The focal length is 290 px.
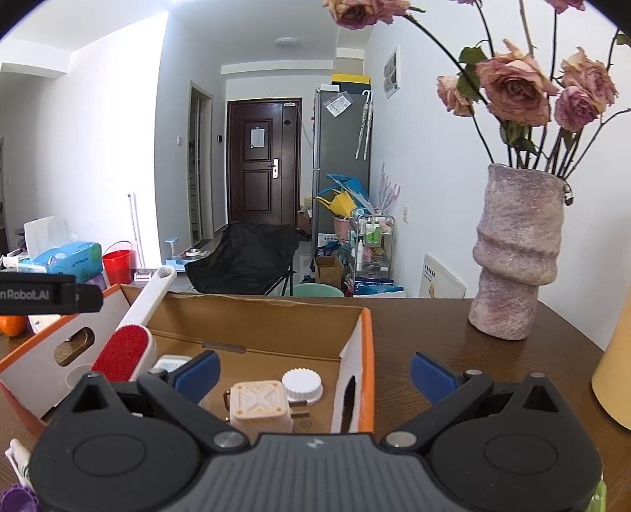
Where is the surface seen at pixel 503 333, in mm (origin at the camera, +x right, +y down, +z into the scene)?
(264, 71, 352)

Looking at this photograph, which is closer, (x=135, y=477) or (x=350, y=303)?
(x=135, y=477)

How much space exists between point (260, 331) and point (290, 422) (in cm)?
14.6

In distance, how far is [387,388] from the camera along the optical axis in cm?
28.2

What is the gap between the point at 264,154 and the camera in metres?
4.15

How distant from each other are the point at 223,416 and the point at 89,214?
3056 mm

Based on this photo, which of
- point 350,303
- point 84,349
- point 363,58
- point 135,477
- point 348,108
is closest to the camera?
point 135,477

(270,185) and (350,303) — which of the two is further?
(270,185)

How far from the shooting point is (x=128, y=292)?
0.33 metres

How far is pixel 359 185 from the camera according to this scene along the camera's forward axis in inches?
92.46

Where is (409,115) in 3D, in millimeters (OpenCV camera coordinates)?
(551, -1007, 1481)

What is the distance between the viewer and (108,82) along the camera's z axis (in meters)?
1.75

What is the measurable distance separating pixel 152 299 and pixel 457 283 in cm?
101.0

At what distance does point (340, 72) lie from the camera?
2.88m

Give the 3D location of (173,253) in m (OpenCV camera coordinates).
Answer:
(-1.409, -0.298, 2.638)

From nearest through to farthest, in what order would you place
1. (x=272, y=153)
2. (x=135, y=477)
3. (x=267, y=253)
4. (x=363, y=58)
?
(x=135, y=477), (x=267, y=253), (x=363, y=58), (x=272, y=153)

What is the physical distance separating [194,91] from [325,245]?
2.48 metres

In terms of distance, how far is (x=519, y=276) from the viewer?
0.31 metres

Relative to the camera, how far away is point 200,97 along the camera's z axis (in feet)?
9.99

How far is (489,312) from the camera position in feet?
1.20

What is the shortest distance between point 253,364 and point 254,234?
1.38 m

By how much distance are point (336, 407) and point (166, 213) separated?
284.3cm

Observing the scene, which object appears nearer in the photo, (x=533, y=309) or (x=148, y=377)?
(x=148, y=377)
